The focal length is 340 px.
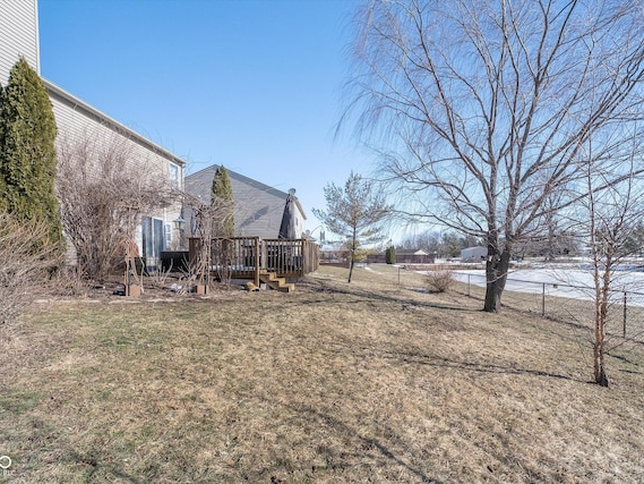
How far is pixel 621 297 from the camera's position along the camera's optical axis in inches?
199

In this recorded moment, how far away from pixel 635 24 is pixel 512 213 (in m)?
3.47

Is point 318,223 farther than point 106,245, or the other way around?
point 318,223

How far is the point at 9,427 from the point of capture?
260 cm

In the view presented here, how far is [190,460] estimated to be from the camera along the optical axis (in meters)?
2.48

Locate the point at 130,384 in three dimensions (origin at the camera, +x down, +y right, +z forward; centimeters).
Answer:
(141, -189, 341)

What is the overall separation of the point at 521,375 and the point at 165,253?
35.0ft

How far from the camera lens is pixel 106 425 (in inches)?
109

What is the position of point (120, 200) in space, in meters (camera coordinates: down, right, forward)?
(-0.88, -4.23, 7.27)

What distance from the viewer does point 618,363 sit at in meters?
5.40

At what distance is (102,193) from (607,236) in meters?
8.82

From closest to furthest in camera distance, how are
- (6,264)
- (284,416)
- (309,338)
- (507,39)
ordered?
(284,416) → (6,264) → (309,338) → (507,39)

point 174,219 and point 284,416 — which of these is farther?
point 174,219

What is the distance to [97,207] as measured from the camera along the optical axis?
745 cm

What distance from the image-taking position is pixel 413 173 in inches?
316

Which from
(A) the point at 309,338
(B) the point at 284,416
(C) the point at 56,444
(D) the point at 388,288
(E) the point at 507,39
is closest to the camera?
(C) the point at 56,444

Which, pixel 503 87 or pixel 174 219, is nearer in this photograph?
pixel 503 87

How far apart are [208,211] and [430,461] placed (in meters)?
6.59

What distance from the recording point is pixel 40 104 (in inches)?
285

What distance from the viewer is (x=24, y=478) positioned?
2157 millimetres

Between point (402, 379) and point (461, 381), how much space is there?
0.78 meters

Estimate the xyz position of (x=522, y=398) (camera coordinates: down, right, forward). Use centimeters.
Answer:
(184, 236, 392)

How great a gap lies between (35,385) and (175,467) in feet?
6.06
